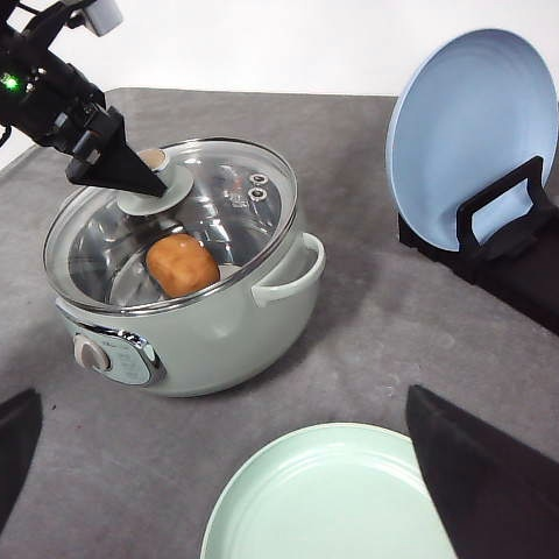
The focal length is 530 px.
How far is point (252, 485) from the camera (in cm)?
40.6
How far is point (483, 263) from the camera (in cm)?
49.8
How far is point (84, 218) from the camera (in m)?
0.531
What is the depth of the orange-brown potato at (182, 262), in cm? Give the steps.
Physical size ~ 6.0 cm
Edges: (153, 277), (208, 250)
Size in the image = sqrt((208 - 153)**2 + (277 - 250)**2) = 61 px
Depth = focal length * physical size / size in the image = 530 * 6.0 / 61 = 52.1 cm
